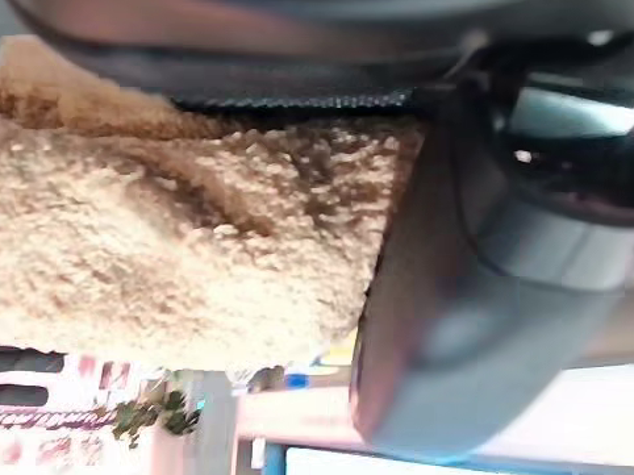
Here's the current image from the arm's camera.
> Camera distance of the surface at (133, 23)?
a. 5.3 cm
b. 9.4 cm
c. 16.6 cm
a
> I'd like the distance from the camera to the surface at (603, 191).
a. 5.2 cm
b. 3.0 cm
a
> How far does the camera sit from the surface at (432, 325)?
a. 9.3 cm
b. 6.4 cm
b
